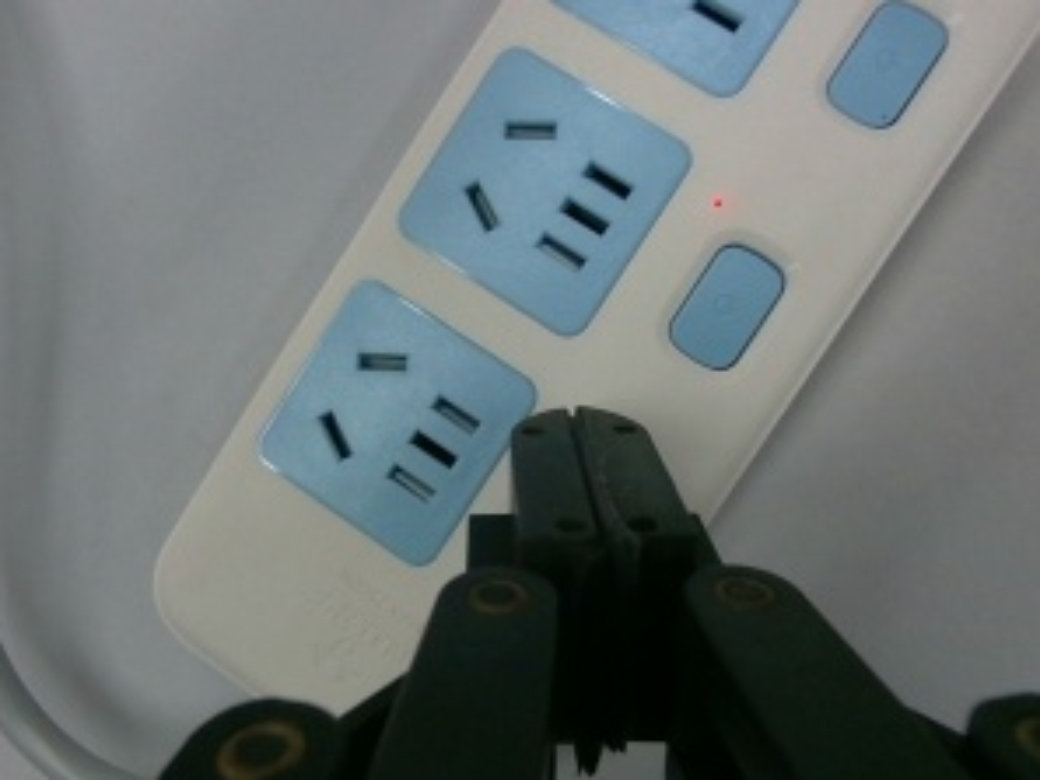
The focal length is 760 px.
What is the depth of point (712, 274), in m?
0.113
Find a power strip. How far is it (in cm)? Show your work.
Position in the image: (541, 299)
Opposite edges: (392, 173), (771, 426)
Size in the image = sqrt((771 - 392)**2 + (426 - 173)**2) = 456 px
Physical size ~ 7.0 cm
Distance from the camera = focal length * physical size / size in the image = 760 * 7.0 / 456 = 11.7 cm
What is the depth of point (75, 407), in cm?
15.8
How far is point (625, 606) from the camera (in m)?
0.076
